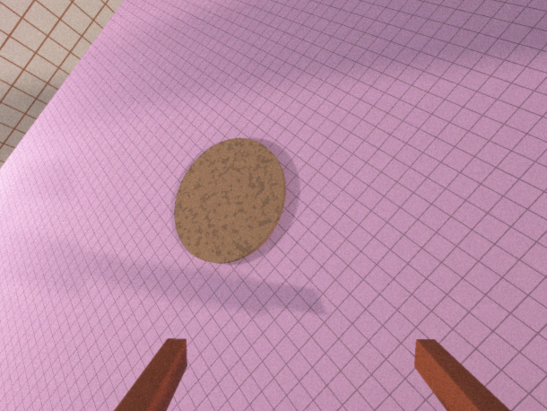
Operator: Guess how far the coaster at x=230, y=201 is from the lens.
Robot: From the lens, the coaster at x=230, y=201 is about 18.3 cm away.
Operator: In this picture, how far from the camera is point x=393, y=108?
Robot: From the look of it, point x=393, y=108 is 15.6 cm from the camera.
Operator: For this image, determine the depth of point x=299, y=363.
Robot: From the look of it, point x=299, y=363 is 13.9 cm from the camera.
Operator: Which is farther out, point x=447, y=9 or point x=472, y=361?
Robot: Seen from the camera, of point x=447, y=9 and point x=472, y=361 the further one is point x=447, y=9.
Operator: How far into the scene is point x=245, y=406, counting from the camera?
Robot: The camera depth at point x=245, y=406 is 14.5 cm.
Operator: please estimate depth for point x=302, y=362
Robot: The distance from the camera to point x=302, y=362 is 13.9 cm.
